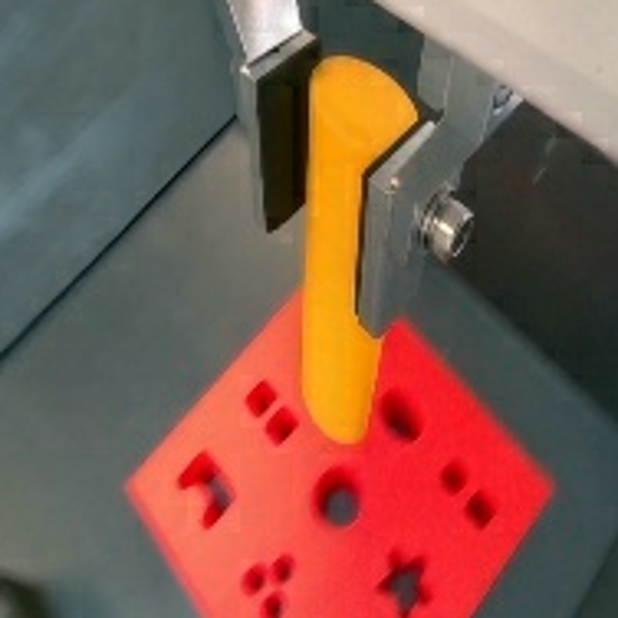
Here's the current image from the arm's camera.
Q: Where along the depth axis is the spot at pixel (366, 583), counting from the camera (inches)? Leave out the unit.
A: 14.0
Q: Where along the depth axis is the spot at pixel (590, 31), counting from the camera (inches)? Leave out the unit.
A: 2.4
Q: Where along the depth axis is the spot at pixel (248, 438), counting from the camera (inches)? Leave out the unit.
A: 15.8
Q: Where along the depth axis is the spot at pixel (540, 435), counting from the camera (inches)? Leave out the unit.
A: 17.2
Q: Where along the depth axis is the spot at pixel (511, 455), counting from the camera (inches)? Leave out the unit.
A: 15.0
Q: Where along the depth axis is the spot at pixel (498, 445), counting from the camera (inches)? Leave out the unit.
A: 15.2
